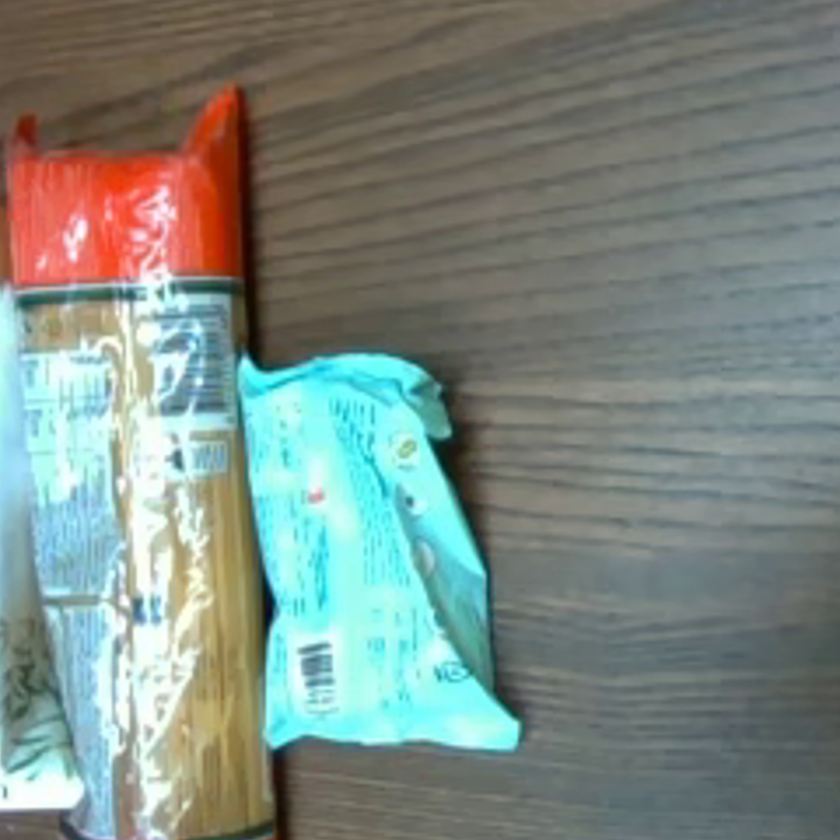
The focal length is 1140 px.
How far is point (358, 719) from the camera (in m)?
0.361
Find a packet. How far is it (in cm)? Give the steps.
Pixel: (376, 656)
Edges: (367, 354), (392, 745)
Size in pixels = √((392 - 367)² + (745 - 354)²) = 392 px
Physical size ≈ 12.5 cm
Depth = focal length · physical size / size in pixels = 1140 · 12.5 / 392 = 36.4 cm
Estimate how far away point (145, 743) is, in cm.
36.2
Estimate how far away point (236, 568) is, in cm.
36.9
